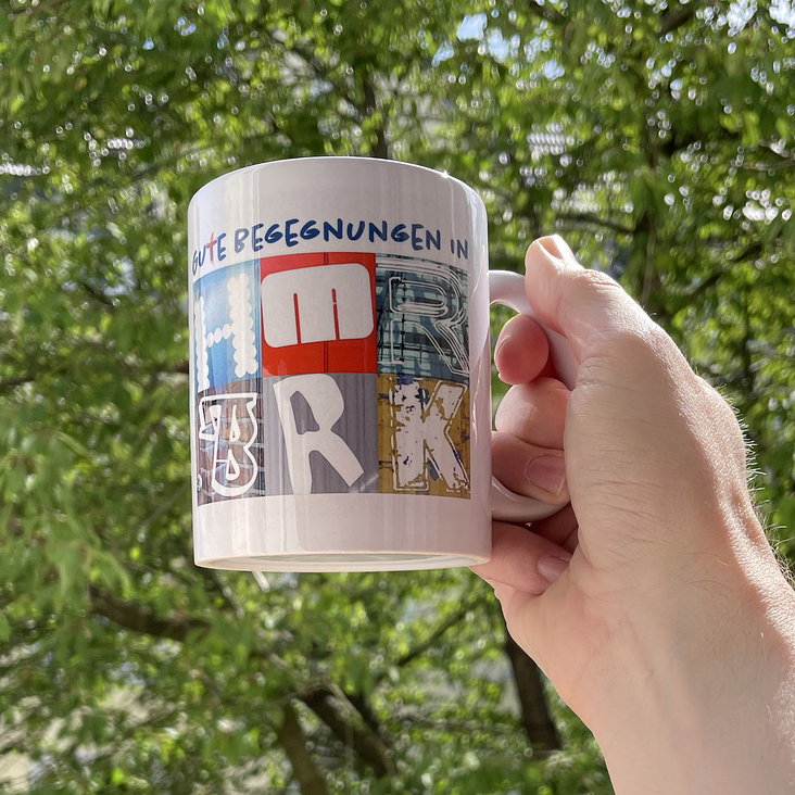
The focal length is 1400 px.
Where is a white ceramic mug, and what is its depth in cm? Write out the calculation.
Position in the image: (344, 369)
Edge pixels: (331, 158), (357, 568)
Apparent span = √((357 − 331)² + (568 − 158)²) = 411 px
Actual span ≈ 10.2 cm
Distance = focal length × actual span ÷ apparent span = 1400 × 10.2 ÷ 411 = 34.7 cm
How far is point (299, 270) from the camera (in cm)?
34.4
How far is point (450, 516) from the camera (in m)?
0.350
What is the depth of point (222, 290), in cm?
35.4
